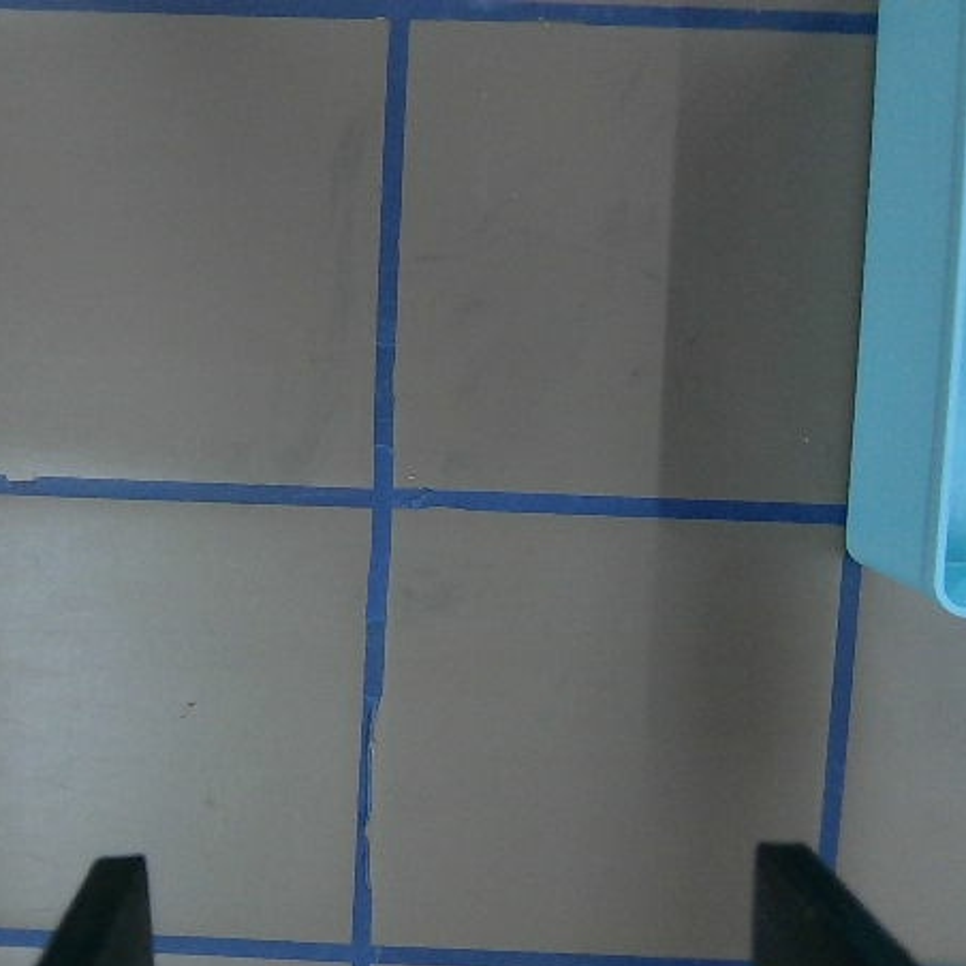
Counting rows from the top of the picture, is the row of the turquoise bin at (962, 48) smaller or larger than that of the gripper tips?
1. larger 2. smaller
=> 2
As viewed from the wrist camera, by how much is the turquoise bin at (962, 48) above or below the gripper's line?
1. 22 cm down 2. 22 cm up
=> 2
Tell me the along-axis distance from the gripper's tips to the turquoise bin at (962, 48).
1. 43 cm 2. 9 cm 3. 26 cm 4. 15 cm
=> 3
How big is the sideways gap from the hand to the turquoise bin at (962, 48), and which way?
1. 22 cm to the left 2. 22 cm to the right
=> 2
